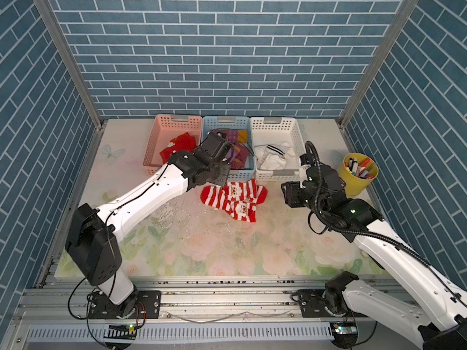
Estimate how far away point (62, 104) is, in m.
0.977
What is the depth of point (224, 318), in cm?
73.9
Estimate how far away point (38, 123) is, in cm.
83.4
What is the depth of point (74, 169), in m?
1.067
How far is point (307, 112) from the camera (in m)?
1.236
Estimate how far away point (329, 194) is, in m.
0.572
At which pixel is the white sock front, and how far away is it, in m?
(282, 148), 1.073 m
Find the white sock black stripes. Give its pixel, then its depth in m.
(275, 158), 1.005 m
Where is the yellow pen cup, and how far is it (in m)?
(358, 170), 0.924 m
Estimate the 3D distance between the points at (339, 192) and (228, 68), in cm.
66.6
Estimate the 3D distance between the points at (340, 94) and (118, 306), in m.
1.144
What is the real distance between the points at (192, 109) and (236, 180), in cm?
41.7
